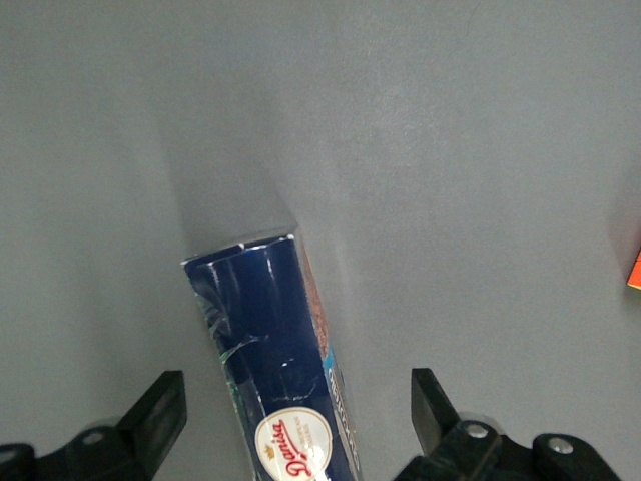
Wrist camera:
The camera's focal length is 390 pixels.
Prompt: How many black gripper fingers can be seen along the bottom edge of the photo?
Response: Two fingers

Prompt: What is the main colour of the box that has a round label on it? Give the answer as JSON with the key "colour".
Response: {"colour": "navy blue"}

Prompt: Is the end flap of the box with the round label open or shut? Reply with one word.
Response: Shut

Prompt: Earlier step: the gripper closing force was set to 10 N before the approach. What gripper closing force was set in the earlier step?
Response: 10 N

Prompt: hey which is further back, the spot at (189,206) or the navy carton at (275,361)
Response: the spot at (189,206)

